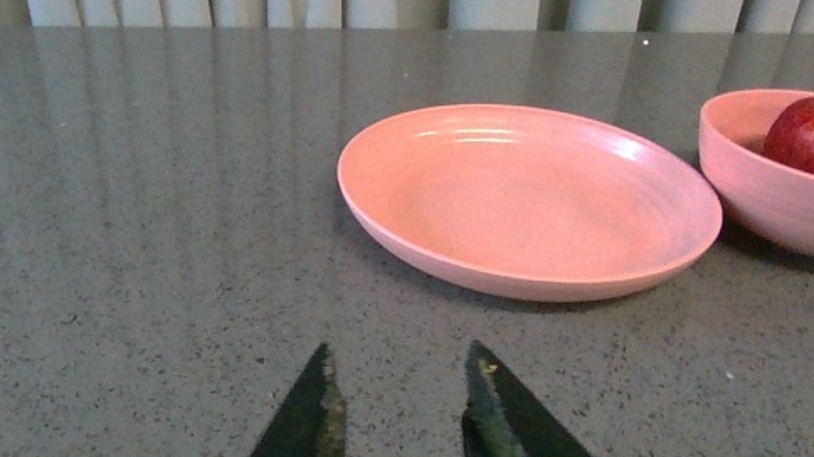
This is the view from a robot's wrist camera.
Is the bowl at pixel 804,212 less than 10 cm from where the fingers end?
No.
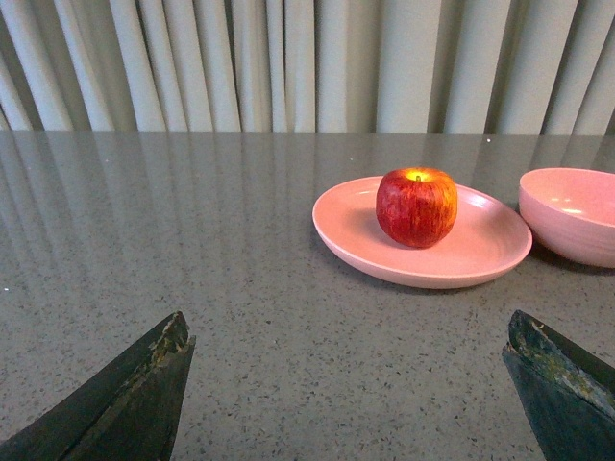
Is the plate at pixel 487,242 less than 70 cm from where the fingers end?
Yes.
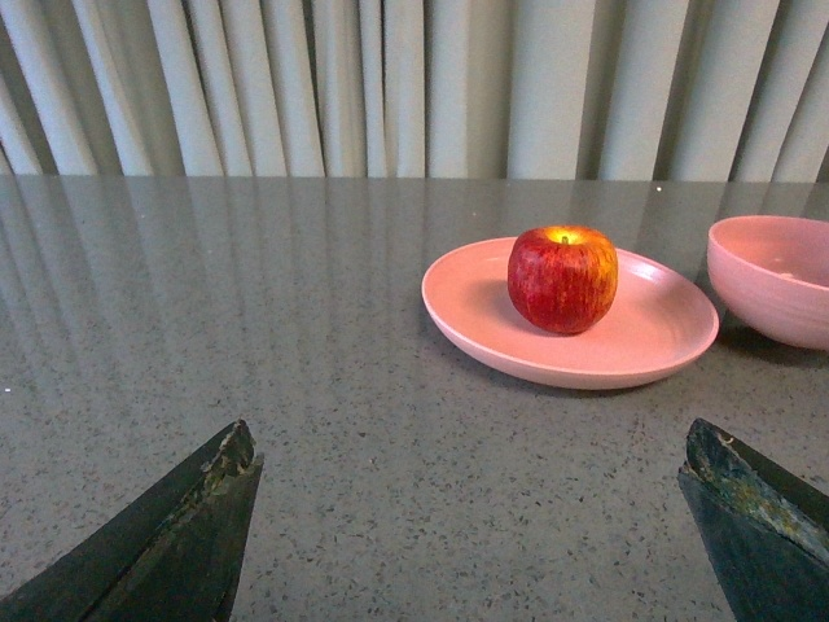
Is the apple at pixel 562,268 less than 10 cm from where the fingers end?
No.
